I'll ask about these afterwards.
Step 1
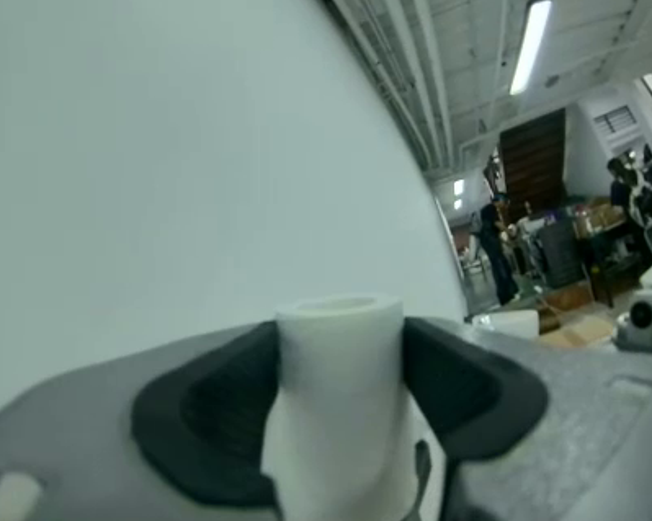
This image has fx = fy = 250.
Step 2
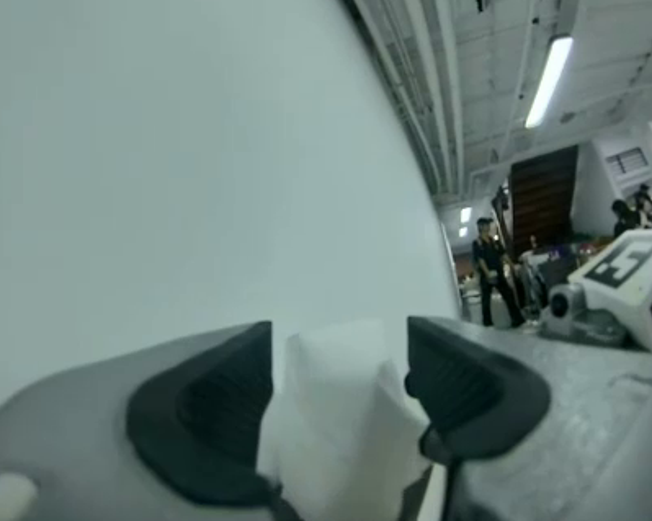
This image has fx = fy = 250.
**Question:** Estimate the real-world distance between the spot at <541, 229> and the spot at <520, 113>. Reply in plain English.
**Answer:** Going straight from the spot at <541, 229> to the spot at <520, 113> covers 7.5ft.

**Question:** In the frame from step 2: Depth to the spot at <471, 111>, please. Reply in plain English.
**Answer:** Measured from the camera, the spot at <471, 111> is 6.2ft away.

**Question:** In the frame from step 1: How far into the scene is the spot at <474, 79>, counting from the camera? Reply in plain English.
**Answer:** The spot at <474, 79> sits 5.7ft from the camera.

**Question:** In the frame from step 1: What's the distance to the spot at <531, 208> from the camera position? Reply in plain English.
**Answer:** The camera is separated from the spot at <531, 208> by 11.0ft.

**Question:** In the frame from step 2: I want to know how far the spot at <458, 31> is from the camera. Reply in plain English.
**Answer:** The distance between the lens and the spot at <458, 31> is 3.6ft.

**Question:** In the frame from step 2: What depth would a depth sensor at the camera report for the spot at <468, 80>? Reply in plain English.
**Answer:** Relative to the camera, the spot at <468, 80> sits at a depth of 5.0ft.

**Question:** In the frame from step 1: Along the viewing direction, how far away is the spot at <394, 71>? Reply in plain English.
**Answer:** The range from the camera to the spot at <394, 71> is 4.4ft.

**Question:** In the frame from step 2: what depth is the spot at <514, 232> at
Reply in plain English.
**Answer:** The photo places the spot at <514, 232> at a depth of 11.4ft.

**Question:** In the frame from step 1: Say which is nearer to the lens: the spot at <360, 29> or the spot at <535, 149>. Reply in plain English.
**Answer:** Of the two, the spot at <360, 29> and the spot at <535, 149>, the one nearest the camera is the spot at <360, 29>.

